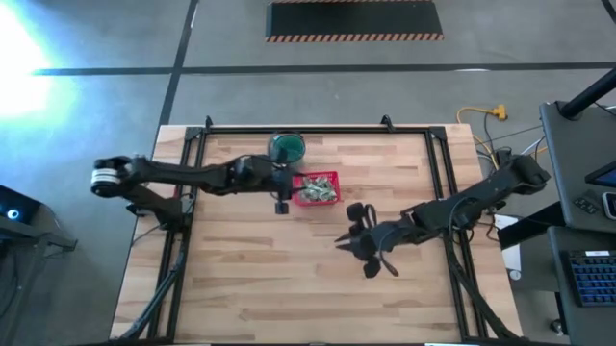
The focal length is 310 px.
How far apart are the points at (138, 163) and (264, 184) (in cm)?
29.7
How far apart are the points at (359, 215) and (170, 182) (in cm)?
46.0
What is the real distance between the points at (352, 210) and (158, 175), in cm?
46.1
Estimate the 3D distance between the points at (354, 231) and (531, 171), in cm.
41.7
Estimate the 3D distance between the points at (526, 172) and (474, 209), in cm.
20.2
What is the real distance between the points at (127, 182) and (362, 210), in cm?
55.3
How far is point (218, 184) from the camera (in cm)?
75.1
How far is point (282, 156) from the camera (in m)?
0.84
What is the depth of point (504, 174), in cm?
64.9
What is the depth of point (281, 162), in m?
0.87
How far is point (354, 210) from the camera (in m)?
0.76
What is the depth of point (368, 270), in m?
0.76
